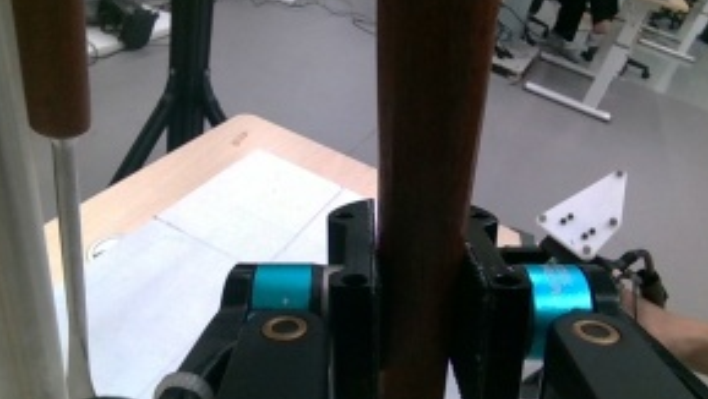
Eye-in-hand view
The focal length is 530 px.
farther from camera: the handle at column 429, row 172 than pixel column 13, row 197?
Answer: no
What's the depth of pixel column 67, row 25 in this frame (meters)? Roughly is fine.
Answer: 0.15m
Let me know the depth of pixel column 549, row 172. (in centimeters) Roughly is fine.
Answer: 229cm
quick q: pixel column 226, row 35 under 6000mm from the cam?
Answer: yes
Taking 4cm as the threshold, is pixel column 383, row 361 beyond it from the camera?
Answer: yes
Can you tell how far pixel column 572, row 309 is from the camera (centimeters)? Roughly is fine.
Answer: 8cm
